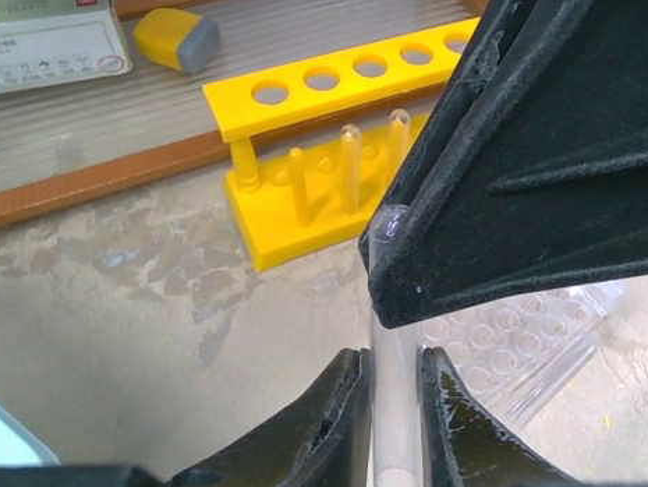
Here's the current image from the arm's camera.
### the point at (631, 129) vs the point at (351, 52), which is further away
the point at (351, 52)

### The point at (640, 207) and the point at (98, 458): which one is nearer to the camera?
the point at (640, 207)

### How far into the scene is the point at (124, 223), counting from the camera? I need it in mm. Roughly is fine. Don't use digits.
four hundred twenty-two millimetres

### Quick one: depth of the point at (77, 38)? I need it in mm. Roughly is fine. Don't use digits.
four hundred thirty-nine millimetres

